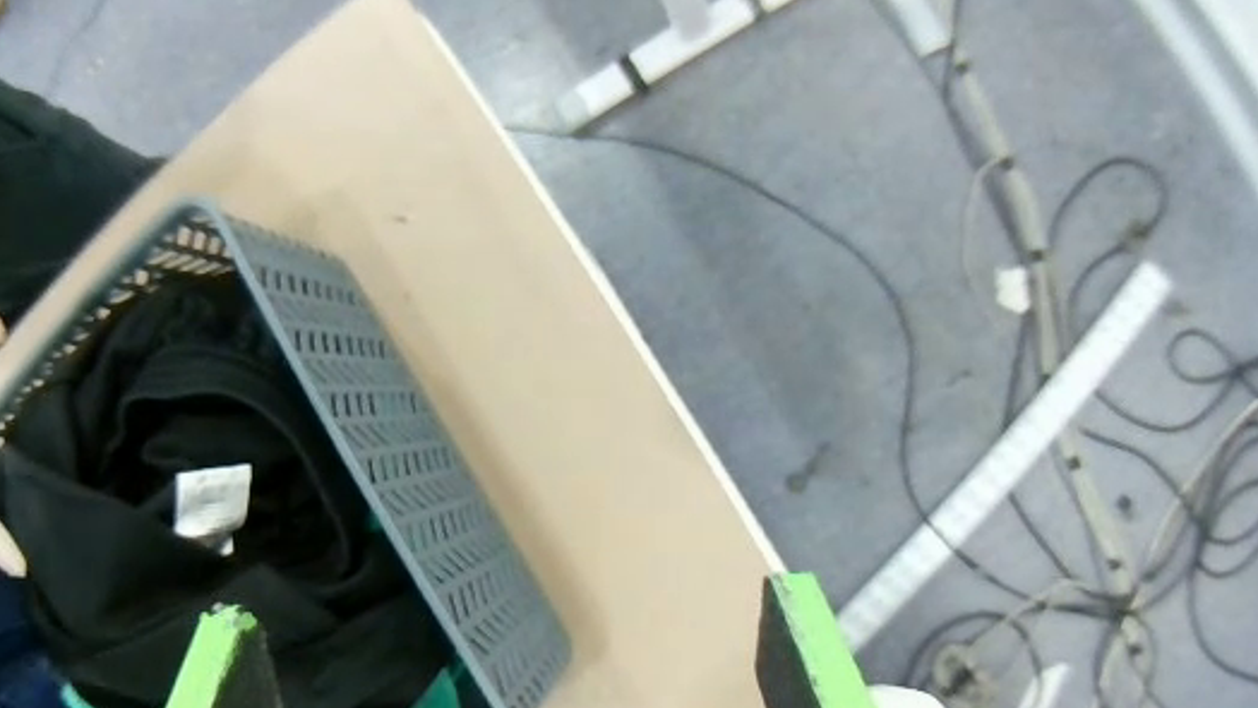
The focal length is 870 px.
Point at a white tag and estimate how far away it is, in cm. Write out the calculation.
Position in the image: (210, 495)
Opposite edges: (213, 469), (213, 548)
Size in pixels = 548 - 469 = 79 px
Actual size ~ 3.5 cm
Depth = focal length * actual size / size in pixels = 870 * 3.5 / 79 = 38.5 cm
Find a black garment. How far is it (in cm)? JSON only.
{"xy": [183, 385], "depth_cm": 35.9}
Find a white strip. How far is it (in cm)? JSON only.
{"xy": [1043, 421], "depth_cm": 113.4}
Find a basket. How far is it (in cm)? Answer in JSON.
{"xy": [466, 567], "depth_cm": 39.4}
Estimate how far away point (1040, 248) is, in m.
1.139
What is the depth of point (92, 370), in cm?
37.9
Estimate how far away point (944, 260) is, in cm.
118.6
